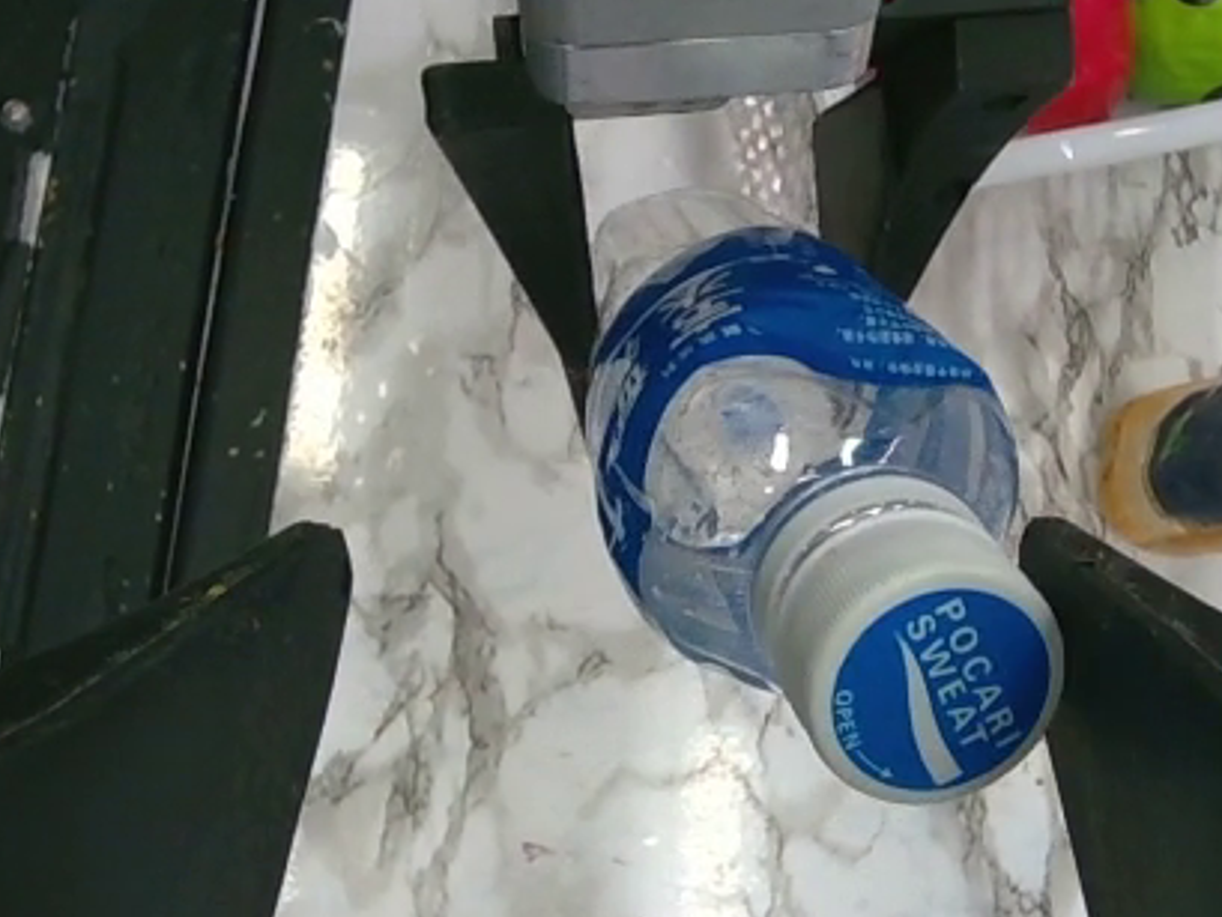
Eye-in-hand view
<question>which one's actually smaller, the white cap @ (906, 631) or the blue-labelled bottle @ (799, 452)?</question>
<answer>white cap</answer>
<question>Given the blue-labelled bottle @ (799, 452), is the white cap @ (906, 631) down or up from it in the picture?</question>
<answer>down</answer>
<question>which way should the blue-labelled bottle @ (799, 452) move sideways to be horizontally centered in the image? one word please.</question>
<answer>left</answer>
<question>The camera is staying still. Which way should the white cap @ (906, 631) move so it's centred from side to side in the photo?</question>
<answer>left</answer>
